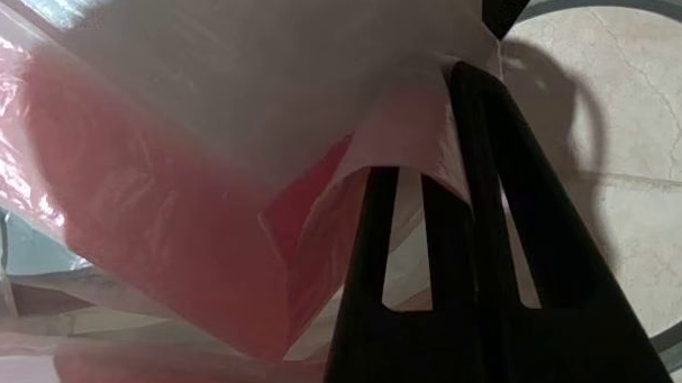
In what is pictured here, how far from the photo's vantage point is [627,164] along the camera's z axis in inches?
15.95

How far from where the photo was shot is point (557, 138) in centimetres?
40.2

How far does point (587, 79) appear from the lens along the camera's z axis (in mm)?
385

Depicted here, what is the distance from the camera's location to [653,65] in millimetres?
381

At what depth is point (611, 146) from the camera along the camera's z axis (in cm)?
40.1

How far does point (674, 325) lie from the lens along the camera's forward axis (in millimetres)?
447

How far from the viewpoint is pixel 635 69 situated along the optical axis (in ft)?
1.25

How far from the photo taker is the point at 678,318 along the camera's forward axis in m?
0.45
